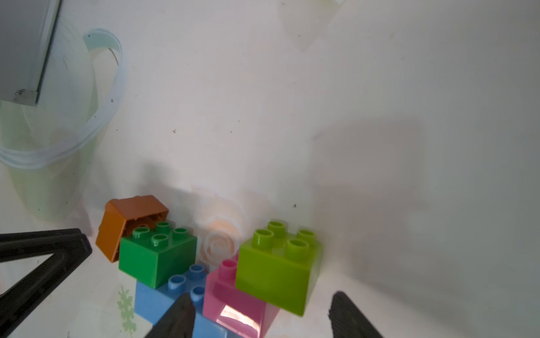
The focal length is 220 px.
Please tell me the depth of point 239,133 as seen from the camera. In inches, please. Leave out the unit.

5.5

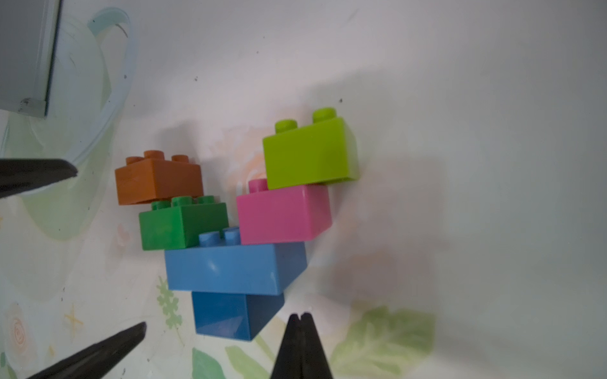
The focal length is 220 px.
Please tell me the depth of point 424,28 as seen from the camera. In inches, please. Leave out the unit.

3.8

